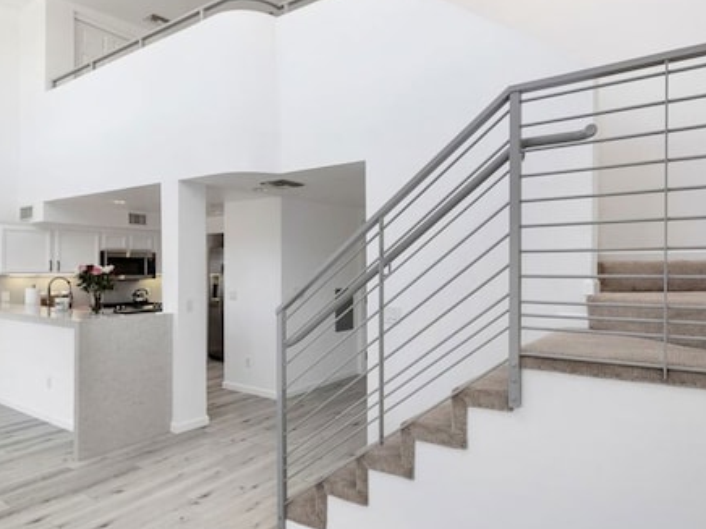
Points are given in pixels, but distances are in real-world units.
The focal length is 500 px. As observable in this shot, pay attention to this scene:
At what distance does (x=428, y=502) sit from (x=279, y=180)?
3126 millimetres

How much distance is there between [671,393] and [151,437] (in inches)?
161

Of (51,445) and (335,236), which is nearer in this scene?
(51,445)

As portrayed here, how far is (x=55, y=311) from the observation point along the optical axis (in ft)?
16.1

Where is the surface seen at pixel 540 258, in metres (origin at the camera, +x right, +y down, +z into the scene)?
(1.14, -0.04, 3.02)

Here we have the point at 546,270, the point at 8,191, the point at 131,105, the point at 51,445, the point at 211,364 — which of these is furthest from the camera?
the point at 211,364

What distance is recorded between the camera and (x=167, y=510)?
3111mm

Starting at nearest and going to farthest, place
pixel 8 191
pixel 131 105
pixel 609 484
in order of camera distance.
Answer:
pixel 609 484 < pixel 131 105 < pixel 8 191

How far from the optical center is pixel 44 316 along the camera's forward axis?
4505 mm

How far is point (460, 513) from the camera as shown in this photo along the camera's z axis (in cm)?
215

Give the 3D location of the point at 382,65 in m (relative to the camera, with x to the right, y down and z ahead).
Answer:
(0.22, -1.45, 3.64)

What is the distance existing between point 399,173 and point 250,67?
1.70m

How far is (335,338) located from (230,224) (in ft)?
6.38

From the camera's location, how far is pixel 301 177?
4396 mm

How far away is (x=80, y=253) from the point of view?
6.72 m

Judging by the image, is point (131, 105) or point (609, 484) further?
point (131, 105)

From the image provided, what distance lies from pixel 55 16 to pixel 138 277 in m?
3.49

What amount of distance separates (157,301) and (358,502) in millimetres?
6317

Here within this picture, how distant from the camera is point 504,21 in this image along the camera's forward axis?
12.9 feet

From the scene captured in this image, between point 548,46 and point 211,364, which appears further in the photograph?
point 211,364

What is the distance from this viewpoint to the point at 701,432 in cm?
163

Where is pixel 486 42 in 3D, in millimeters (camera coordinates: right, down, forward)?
(863, -1430, 3211)

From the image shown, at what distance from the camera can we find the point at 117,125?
17.0 ft
